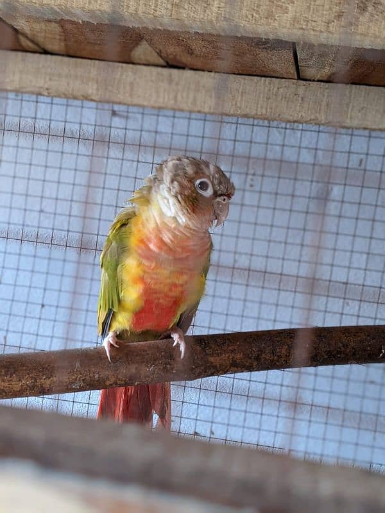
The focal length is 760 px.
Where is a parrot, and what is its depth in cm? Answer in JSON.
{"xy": [158, 273], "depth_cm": 55.4}
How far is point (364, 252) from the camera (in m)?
0.70
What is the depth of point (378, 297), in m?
0.69
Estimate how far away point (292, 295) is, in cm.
71.4
